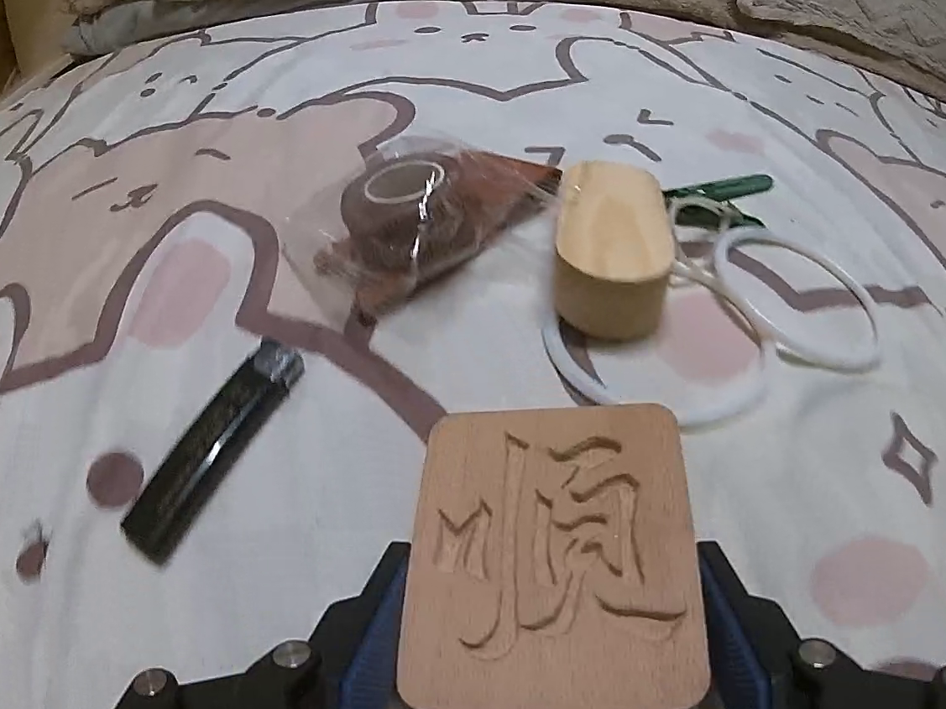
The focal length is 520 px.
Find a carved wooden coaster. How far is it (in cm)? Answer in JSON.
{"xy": [551, 589], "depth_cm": 10.0}
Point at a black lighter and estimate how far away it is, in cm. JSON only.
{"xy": [211, 445], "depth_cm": 12.5}
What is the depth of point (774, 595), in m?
0.121
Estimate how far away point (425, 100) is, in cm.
26.9
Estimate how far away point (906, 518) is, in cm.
13.6
